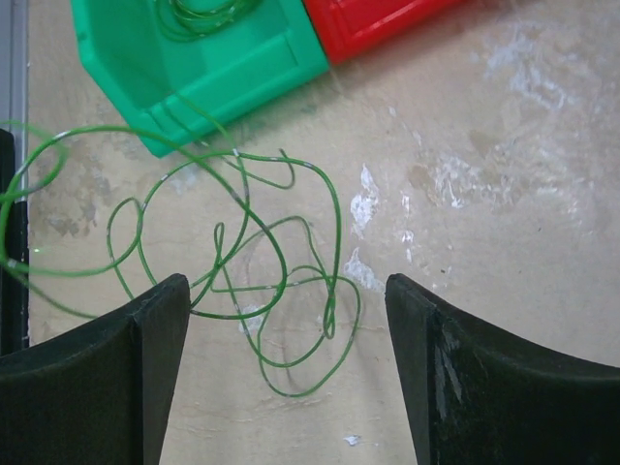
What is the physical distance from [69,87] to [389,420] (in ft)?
1.138

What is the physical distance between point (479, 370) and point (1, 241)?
1.152 feet

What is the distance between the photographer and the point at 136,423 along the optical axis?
96mm

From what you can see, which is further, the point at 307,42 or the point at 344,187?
the point at 344,187

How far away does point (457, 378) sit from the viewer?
8.8cm

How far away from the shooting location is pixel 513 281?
0.699 ft

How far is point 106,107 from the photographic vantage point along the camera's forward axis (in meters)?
0.322

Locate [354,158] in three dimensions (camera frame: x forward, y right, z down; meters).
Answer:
(0.252, 0.026, -0.044)

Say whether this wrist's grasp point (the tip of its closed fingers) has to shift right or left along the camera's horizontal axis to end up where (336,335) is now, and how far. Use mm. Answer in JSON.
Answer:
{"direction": "right", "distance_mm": 23}

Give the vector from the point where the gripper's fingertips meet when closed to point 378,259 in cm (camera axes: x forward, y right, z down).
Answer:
(8.6, 4.6, -0.3)

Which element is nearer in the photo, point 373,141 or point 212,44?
point 373,141

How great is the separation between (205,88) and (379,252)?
0.445 ft

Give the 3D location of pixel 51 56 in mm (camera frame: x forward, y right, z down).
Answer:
(355, -224, -153)

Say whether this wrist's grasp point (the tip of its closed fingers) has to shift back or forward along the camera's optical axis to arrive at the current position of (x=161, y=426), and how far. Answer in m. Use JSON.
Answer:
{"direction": "back", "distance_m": 0.034}

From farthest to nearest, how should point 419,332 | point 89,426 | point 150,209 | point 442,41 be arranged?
point 150,209 → point 442,41 → point 419,332 → point 89,426

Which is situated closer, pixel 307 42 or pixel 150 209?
pixel 307 42

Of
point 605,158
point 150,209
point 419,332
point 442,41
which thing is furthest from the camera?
point 150,209

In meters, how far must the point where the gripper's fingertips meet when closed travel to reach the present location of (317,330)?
0.096

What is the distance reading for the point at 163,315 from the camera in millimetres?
115

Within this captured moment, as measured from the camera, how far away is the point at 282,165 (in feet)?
0.870

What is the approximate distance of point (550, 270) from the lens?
209 millimetres

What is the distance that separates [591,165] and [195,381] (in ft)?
0.808

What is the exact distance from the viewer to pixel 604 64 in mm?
222

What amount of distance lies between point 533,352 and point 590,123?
0.186 metres

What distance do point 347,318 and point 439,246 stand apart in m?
0.063

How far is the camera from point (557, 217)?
21.3 cm

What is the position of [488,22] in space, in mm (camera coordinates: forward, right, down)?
(245, 102, -120)
